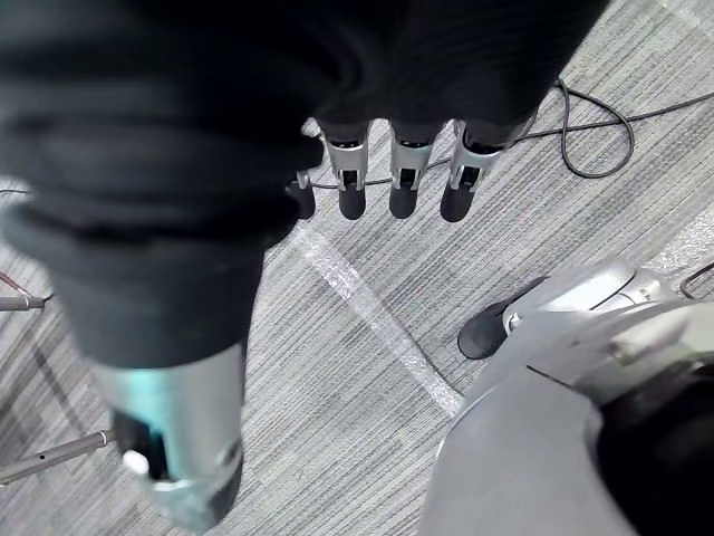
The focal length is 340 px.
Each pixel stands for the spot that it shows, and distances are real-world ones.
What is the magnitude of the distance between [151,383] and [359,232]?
58.3cm

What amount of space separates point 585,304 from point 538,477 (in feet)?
0.712

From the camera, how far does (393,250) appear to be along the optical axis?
2.003 feet

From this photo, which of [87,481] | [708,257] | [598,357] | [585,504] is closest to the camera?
[585,504]

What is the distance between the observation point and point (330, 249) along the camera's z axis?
25.47 inches

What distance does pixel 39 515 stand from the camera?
86.2cm

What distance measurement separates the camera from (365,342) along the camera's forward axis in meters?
0.620

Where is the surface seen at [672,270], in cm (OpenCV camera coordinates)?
(47.1, -1.5, 48.2)

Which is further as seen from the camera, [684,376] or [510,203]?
[510,203]

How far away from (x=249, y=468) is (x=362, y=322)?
0.378 meters

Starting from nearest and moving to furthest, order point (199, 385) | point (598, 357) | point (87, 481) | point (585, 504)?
1. point (199, 385)
2. point (585, 504)
3. point (598, 357)
4. point (87, 481)

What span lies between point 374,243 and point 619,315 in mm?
471

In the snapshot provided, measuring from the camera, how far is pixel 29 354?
2.930ft

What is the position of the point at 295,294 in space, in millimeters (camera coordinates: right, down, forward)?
(-104, 26, 667)

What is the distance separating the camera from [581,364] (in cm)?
13.8

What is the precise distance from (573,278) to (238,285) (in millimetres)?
349

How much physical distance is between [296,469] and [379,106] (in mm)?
705

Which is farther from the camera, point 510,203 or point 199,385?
point 510,203

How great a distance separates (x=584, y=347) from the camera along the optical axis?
149 millimetres

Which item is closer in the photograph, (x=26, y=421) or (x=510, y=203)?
(x=510, y=203)

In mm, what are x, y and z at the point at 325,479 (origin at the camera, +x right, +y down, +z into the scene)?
(-41, 370, 629)

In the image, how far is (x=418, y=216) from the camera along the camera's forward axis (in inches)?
23.56

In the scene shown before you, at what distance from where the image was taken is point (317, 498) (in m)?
0.632
